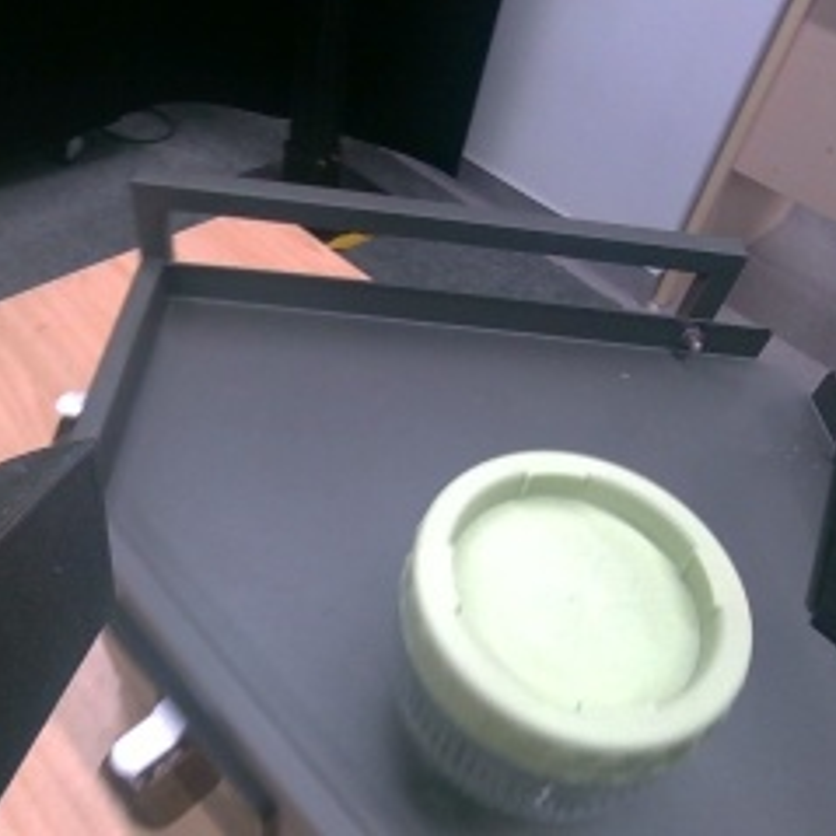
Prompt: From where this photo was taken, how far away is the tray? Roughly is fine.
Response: 30 cm

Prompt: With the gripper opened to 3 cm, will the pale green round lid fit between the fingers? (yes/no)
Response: No

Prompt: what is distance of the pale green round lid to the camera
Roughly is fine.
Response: 18 cm

